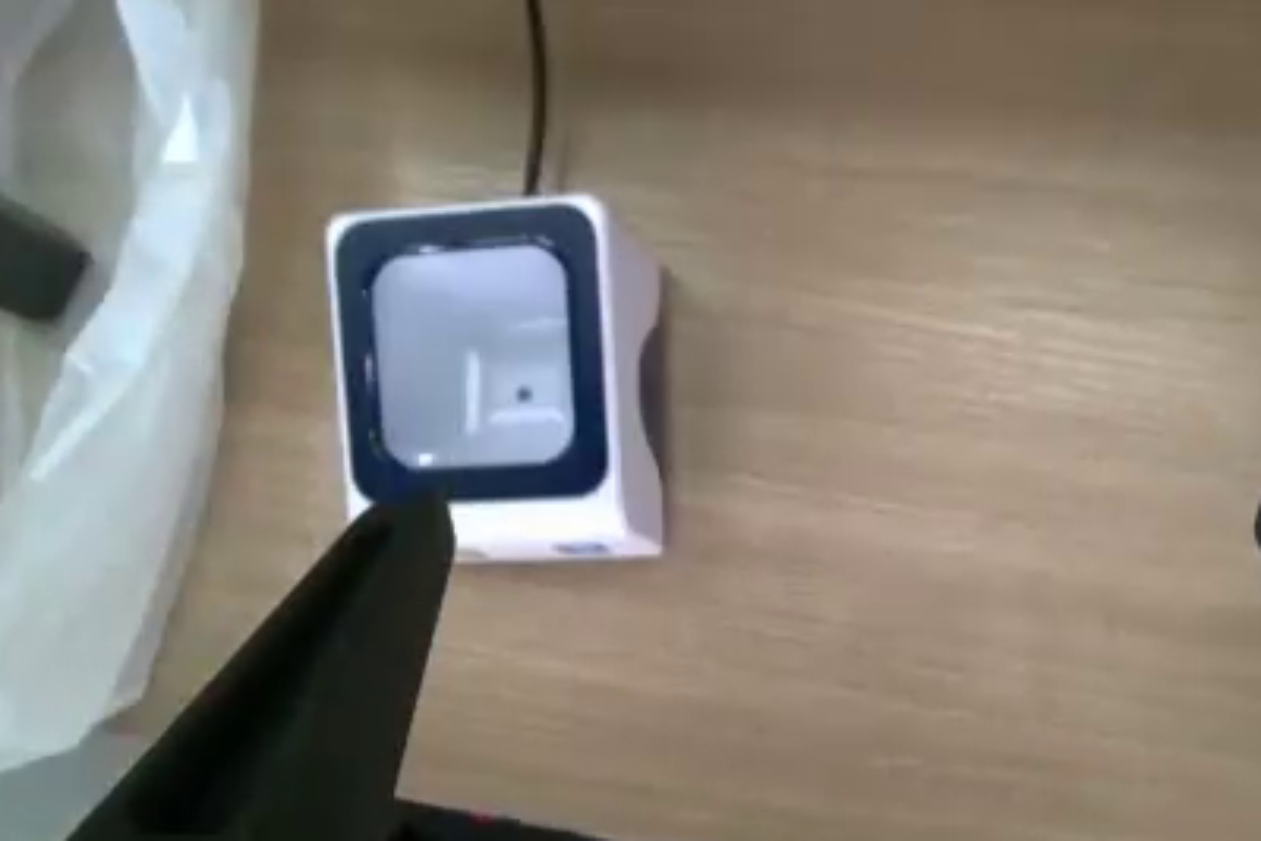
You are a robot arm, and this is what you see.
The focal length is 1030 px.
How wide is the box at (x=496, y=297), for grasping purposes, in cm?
around 10.3 centimetres
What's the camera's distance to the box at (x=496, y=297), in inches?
around 12.1 inches
